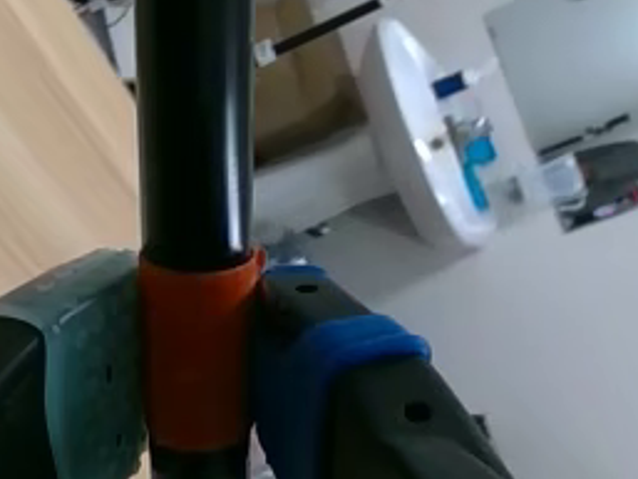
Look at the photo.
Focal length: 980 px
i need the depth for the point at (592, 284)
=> The depth is 2.4m.
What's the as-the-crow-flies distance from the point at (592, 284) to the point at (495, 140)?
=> Looks like 0.5m.
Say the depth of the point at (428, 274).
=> Roughly 2.5m from the viewpoint.
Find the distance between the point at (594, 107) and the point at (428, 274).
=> About 0.6m, straight-line.
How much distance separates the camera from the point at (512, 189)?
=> Estimated at 2.6m.
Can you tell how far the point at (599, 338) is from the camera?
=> 2.4m from the camera.
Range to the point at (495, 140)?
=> Its depth is about 2.7m.
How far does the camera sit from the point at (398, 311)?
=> The point at (398, 311) sits about 2.5m away.
